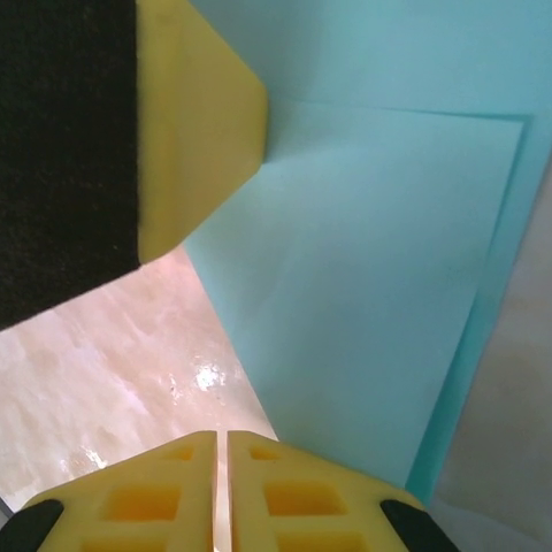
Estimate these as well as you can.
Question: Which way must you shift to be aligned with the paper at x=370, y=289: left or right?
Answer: right

